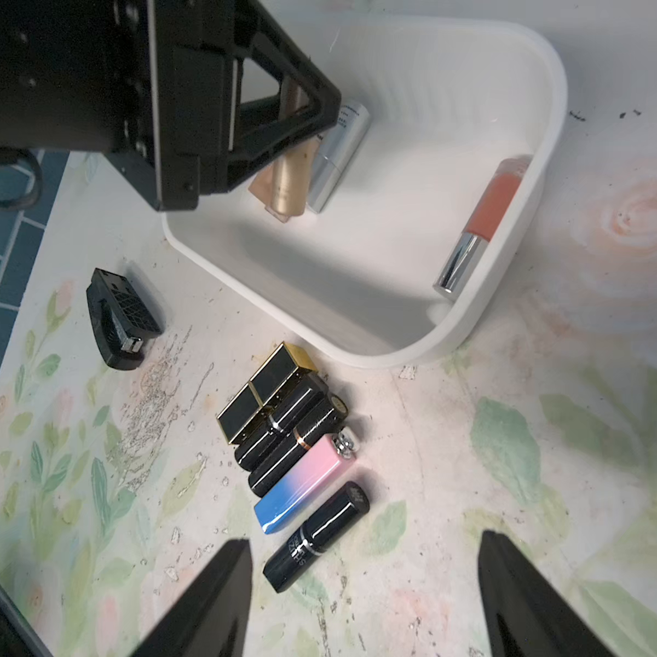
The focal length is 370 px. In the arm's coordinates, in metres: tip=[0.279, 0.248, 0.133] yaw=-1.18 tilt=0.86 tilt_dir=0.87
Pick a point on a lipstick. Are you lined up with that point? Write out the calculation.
Lipstick: pixel (345, 507)
Where the gripper would land if lowered vertically: (464, 500)
Offset right in the image ≈ -0.063 m
Offset up in the image ≈ -0.005 m
Image right, in the arm's axes = (cos(yaw), sin(yaw)) = (cos(-1.18), sin(-1.18)) = (0.381, -0.925)
Image up, in the arm's axes = (-sin(yaw), cos(yaw)) = (0.925, 0.381)
Move = offset right · image right + offset up · image up = -0.063 · (0.381, -0.925) + (-0.005) · (0.925, 0.381) = (-0.029, 0.056) m
Goal = tip + move = (0.279, 0.248) + (-0.029, 0.056) = (0.250, 0.304) m
Distance to move = √((-0.029)² + 0.056²) = 0.063 m
Lined up (within 0.02 m)? 0.063 ≥ 0.02, so no
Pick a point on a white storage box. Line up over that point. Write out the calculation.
White storage box: pixel (457, 85)
Where the gripper would land if lowered vertically: (464, 500)
Offset right in the image ≈ 0.019 m
Offset up in the image ≈ 0.222 m
Image right, in the arm's axes = (cos(yaw), sin(yaw)) = (cos(-1.18), sin(-1.18)) = (0.381, -0.925)
Image up, in the arm's axes = (-sin(yaw), cos(yaw)) = (0.925, 0.381)
Move = offset right · image right + offset up · image up = 0.019 · (0.381, -0.925) + 0.222 · (0.925, 0.381) = (0.213, 0.067) m
Goal = tip + move = (0.279, 0.248) + (0.213, 0.067) = (0.492, 0.315) m
Distance to move = √(0.213² + 0.067²) = 0.223 m
Lined up before the move (within 0.02 m)? 0.223 ≥ 0.02, so no
